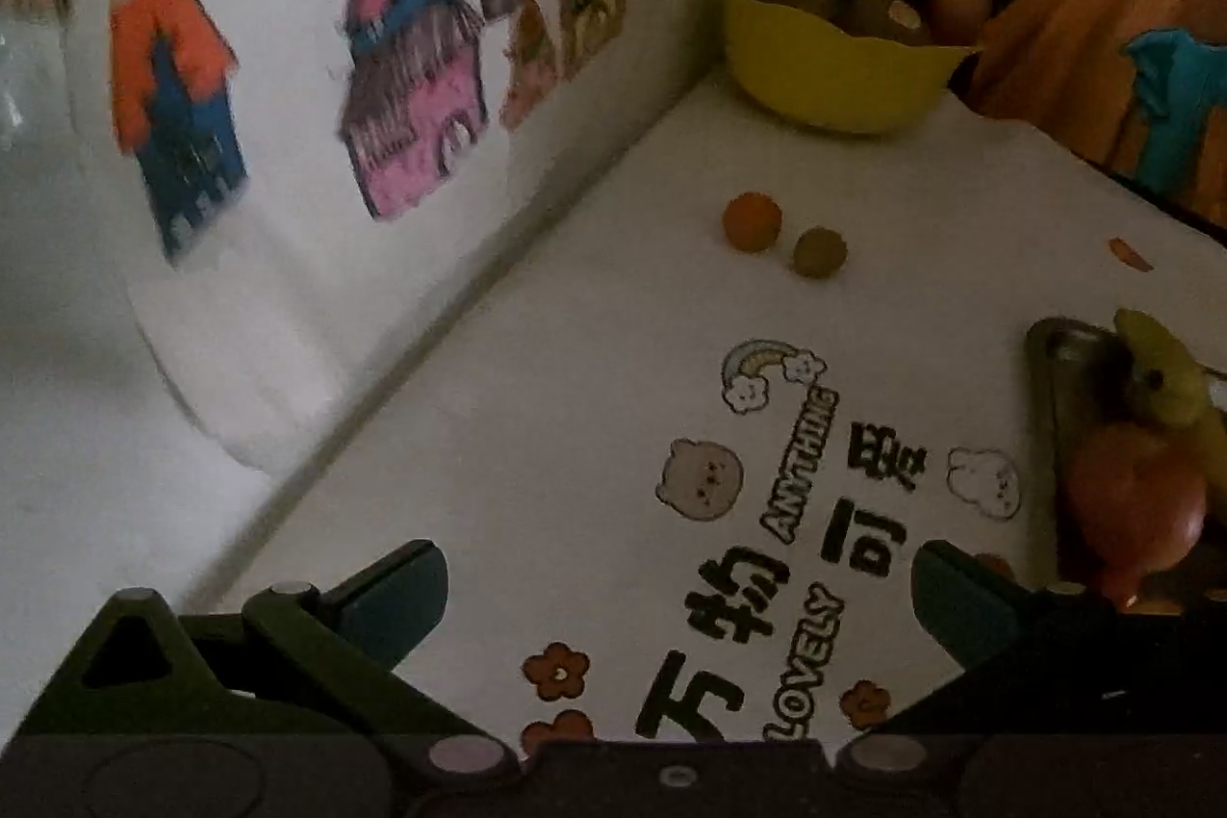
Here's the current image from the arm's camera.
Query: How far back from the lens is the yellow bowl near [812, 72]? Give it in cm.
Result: I'd say 44 cm.
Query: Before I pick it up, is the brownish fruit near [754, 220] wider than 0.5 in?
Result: yes
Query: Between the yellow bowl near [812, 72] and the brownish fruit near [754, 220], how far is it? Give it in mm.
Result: It comes to 139 mm.
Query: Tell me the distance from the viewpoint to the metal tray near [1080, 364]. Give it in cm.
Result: Somewhere near 37 cm.
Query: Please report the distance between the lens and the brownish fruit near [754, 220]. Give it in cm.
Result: About 38 cm from the camera.
